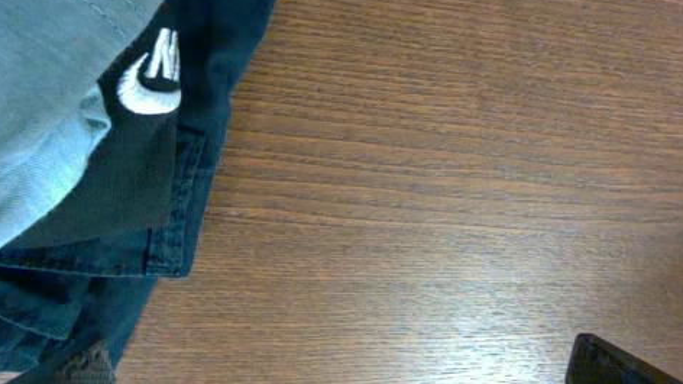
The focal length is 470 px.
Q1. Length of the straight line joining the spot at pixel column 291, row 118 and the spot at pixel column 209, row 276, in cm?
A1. Around 7.2 cm.

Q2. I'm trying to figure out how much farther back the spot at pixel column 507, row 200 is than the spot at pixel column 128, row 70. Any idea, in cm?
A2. The spot at pixel column 507, row 200 is farther by 8.3 cm.

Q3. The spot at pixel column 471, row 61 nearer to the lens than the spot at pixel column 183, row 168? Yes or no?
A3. No.

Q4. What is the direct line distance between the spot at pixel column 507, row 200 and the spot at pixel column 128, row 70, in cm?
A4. That's roughly 16.0 cm.

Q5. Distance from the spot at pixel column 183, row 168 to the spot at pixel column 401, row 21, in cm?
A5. Best guess: 10.1 cm.

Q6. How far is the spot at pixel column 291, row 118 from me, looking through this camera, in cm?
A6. The camera is 18.5 cm from the spot at pixel column 291, row 118.

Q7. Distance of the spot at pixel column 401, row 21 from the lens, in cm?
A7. That's 18.5 cm.

